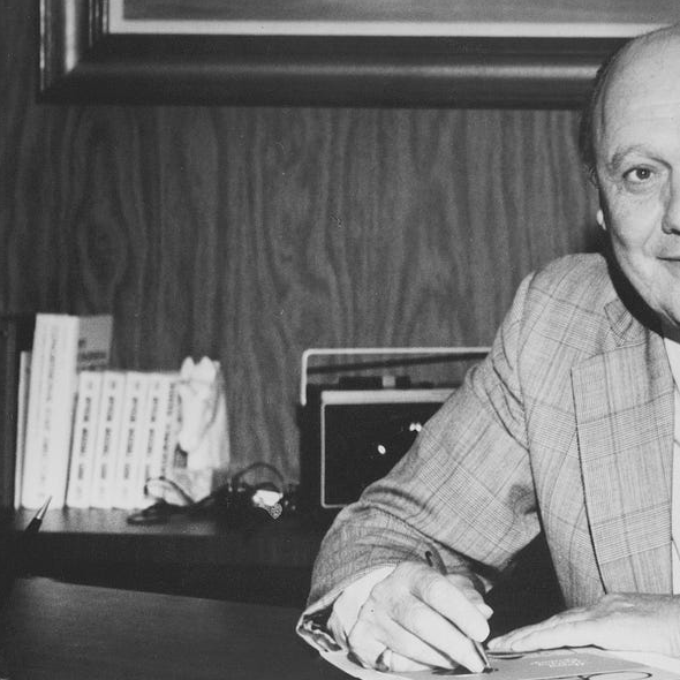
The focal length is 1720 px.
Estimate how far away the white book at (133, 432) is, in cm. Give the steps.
Endpoints: (142, 372), (128, 510)
Physical size ≈ 22.6 cm
Size in the image = √((142 - 128)² + (510 - 372)²) = 139 px
Depth = focal length · physical size / size in the image = 1720 · 22.6 / 139 = 279.7 cm
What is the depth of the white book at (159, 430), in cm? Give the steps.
Endpoints: (166, 372), (160, 478)
Physical size ≈ 17.5 cm
Size in the image = √((166 - 160)² + (478 - 372)²) = 106 px
Depth = focal length · physical size / size in the image = 1720 · 17.5 / 106 = 284.0 cm
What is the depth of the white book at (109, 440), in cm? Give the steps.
Endpoints: (116, 371), (105, 509)
Physical size ≈ 22.7 cm
Size in the image = √((116 - 105)² + (509 - 371)²) = 138 px
Depth = focal length · physical size / size in the image = 1720 · 22.7 / 138 = 282.9 cm
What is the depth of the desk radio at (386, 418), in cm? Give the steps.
Endpoints: (301, 356), (484, 356)
Physical size ≈ 28.9 cm
Size in the image = 484 - 301 = 183 px
Depth = focal length · physical size / size in the image = 1720 · 28.9 / 183 = 271.6 cm
